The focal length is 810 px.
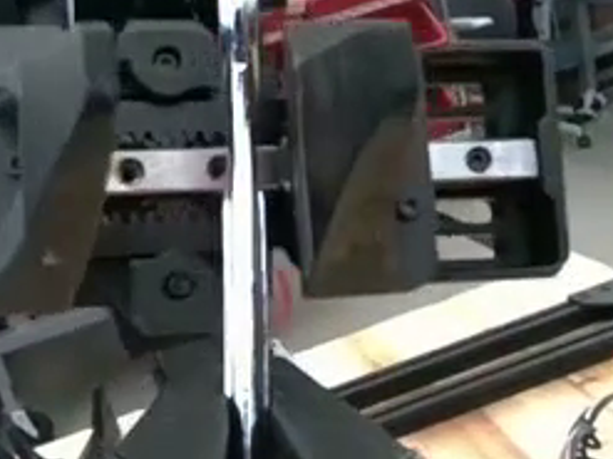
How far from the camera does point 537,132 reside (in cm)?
20.2

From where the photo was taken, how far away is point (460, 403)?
0.66 metres

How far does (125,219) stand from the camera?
0.18 metres

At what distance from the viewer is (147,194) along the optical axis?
17.8 centimetres

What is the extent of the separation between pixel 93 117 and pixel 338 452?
0.182 feet

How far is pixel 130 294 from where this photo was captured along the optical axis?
184 mm

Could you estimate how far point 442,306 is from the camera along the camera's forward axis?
2.700 feet

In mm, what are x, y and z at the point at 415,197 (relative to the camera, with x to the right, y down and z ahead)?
(21, -7, 171)

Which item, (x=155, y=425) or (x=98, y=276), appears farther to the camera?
(x=98, y=276)

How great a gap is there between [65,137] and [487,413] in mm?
593

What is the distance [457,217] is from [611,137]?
3.85 m

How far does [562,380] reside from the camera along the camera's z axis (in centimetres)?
67.4

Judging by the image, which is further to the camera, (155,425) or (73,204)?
(73,204)

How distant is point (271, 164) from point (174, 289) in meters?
0.04

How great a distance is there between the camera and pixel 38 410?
2.56 m

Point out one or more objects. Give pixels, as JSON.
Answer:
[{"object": "silver wrench", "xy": [237, 167]}]

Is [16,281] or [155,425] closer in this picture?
[155,425]

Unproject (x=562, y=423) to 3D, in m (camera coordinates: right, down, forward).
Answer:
(0.182, 0.142, 0.625)
